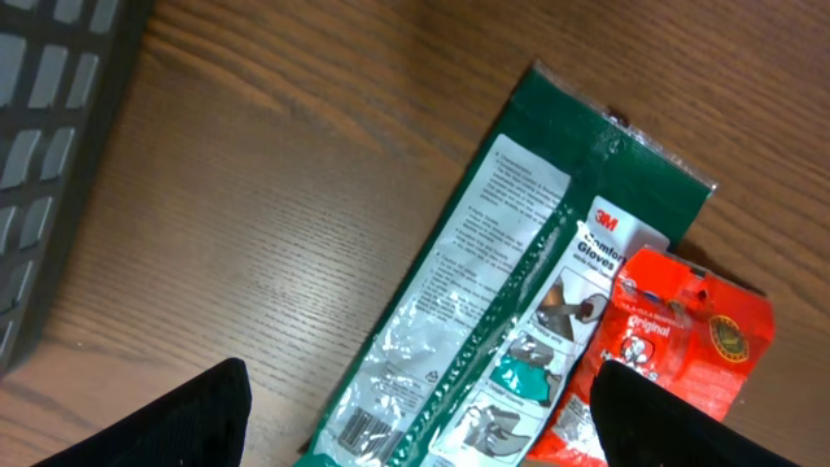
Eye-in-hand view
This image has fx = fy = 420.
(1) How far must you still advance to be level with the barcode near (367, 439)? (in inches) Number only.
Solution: 4.7
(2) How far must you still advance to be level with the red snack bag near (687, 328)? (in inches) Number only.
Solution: 5.1
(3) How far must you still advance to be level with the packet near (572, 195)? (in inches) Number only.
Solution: 6.5
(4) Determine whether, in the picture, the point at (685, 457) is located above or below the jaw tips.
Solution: below
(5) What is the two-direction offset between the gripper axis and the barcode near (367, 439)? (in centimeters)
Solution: 3.3 to the left, then 17.3 down
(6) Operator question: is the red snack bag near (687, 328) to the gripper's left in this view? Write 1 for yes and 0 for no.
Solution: 0
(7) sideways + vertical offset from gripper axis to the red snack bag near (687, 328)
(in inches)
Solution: 6.4 to the right, then 3.5 down
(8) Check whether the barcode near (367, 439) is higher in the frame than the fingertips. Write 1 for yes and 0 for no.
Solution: 0
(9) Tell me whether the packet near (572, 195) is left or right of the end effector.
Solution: right
